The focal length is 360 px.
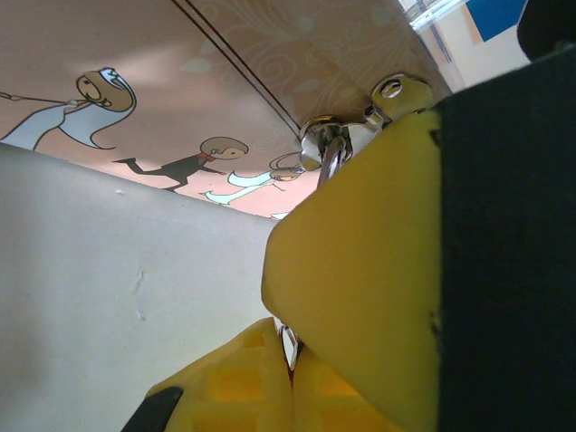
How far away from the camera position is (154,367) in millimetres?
94

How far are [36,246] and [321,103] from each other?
0.242 ft

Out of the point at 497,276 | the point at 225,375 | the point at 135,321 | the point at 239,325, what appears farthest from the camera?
the point at 239,325

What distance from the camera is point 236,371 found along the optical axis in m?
0.07

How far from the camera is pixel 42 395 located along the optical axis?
0.07 metres

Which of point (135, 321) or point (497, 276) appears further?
point (135, 321)

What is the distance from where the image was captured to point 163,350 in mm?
98

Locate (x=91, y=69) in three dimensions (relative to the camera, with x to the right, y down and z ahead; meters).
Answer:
(-0.035, -0.026, 0.063)

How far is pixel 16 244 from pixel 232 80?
0.200ft

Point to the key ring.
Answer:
[326, 148]

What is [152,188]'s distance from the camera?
114mm

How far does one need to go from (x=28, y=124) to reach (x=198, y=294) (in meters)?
0.07

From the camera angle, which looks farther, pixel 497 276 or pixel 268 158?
pixel 268 158

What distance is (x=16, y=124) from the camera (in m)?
0.07

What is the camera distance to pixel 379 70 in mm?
71

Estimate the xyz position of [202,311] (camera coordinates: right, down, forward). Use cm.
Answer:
(-2.7, 3.0, 11.3)

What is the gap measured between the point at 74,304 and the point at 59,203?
2.6cm

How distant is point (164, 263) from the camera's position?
0.355 ft
